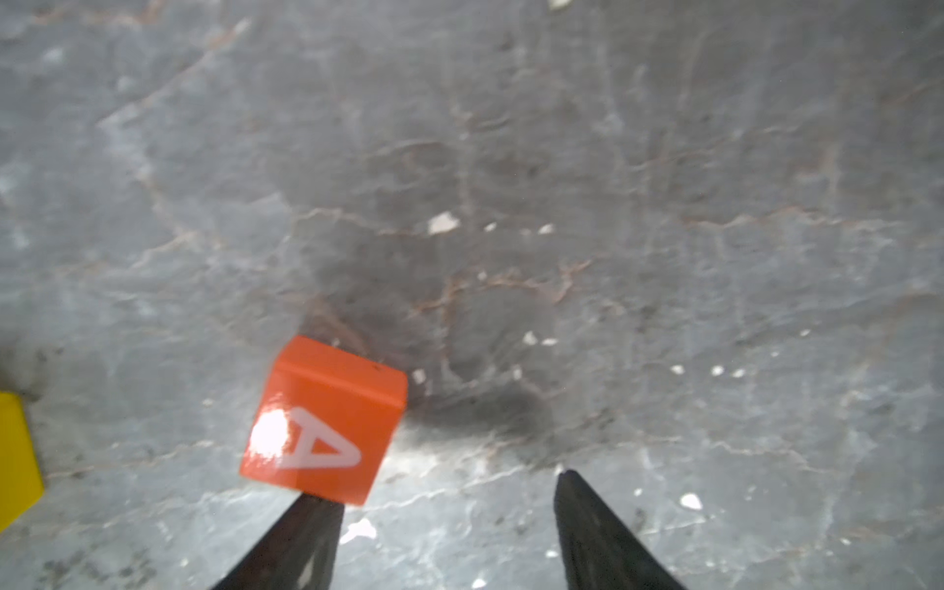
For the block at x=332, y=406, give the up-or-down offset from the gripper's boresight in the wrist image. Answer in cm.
up 3.5cm
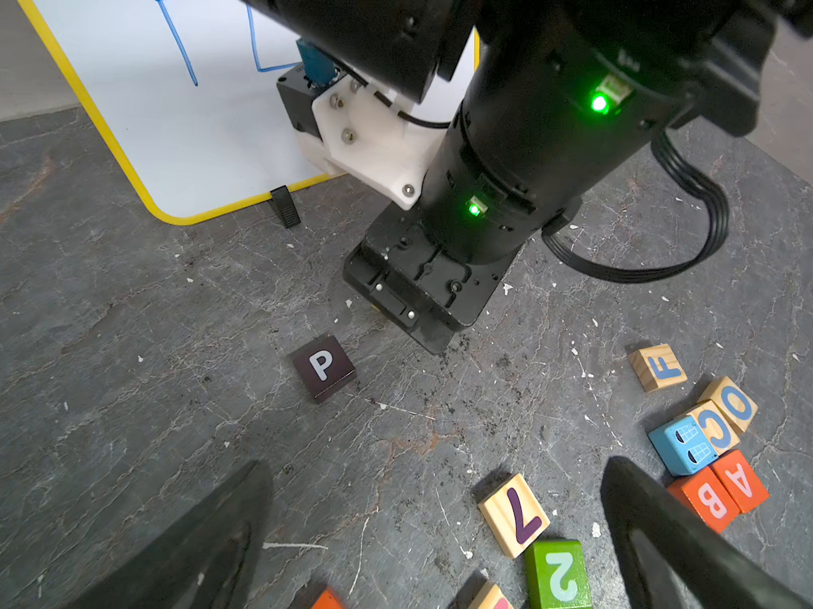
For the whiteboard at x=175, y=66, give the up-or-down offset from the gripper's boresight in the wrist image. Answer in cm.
up 10.9cm
